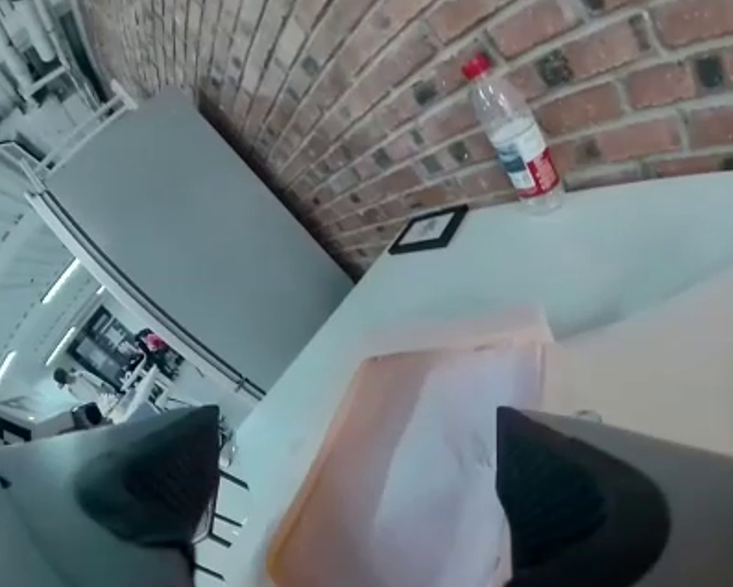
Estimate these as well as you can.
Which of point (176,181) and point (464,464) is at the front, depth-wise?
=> point (464,464)
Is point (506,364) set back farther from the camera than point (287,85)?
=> no
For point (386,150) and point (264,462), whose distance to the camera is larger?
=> point (386,150)
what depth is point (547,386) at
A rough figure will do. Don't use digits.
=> twenty-two centimetres
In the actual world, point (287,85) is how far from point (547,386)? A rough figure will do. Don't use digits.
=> seventy centimetres
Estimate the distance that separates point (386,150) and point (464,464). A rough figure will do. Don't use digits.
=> fifty-three centimetres
